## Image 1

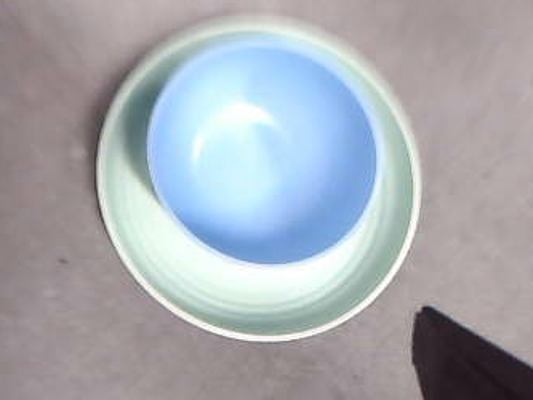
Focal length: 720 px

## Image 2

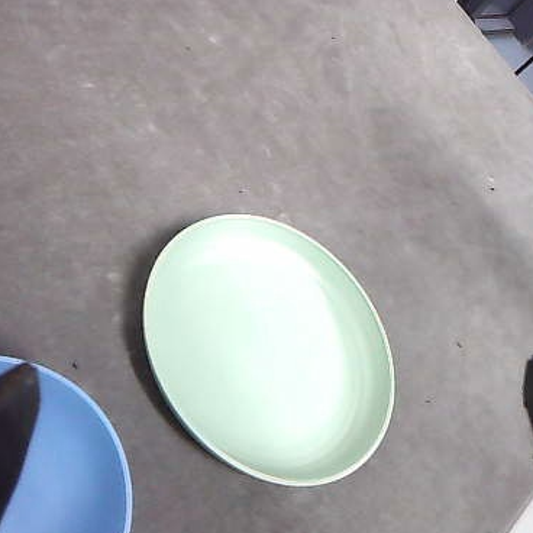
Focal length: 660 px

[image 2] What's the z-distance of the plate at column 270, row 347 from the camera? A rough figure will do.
470 mm
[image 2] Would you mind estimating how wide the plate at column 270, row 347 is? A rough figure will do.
197 mm
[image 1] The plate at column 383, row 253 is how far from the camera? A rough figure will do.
461 mm
